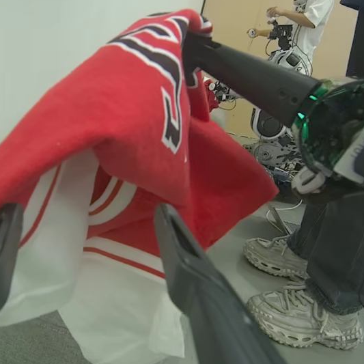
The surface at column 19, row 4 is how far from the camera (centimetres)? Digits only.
74.3

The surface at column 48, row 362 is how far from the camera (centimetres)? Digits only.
30.1

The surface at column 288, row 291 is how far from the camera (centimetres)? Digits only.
95.3

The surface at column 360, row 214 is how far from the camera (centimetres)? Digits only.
82.0

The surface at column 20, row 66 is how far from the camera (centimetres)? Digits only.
81.6

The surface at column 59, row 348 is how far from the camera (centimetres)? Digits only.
30.6

